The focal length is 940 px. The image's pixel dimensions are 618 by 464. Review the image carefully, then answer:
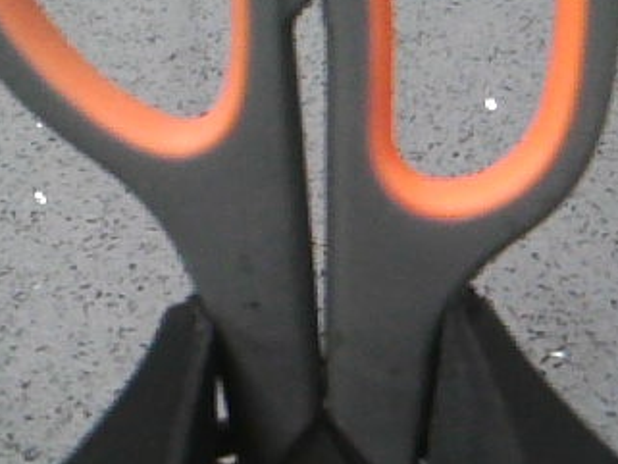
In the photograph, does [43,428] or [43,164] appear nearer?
[43,428]

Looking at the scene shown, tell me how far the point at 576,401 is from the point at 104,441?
0.179m

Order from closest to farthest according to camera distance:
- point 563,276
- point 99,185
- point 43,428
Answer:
point 43,428, point 563,276, point 99,185

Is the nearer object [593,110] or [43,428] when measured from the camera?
[593,110]

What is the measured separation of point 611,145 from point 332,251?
0.224m

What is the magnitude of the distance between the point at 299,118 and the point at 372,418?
0.037 meters

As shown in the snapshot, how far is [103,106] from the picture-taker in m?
0.097

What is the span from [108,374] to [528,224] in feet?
0.557

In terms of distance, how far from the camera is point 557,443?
83 mm

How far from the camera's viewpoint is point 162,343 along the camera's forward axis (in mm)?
104

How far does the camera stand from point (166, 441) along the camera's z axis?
8.5 cm

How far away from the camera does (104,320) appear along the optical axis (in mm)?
258

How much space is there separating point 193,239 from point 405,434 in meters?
0.034

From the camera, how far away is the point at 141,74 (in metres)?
0.328

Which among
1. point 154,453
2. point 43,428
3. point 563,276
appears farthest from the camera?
point 563,276

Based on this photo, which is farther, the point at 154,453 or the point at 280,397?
the point at 280,397

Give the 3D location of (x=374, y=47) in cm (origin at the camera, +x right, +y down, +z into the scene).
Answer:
(0.7, -1.8, 9.3)

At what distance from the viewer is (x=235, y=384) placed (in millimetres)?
111

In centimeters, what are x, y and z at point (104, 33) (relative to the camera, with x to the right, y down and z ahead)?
(-7.5, -7.3, 34.3)

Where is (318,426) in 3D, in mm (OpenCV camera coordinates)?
(1, 22, 113)

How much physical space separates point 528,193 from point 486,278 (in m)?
0.174

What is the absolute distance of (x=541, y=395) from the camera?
0.091 m

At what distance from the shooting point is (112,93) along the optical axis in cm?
9.8
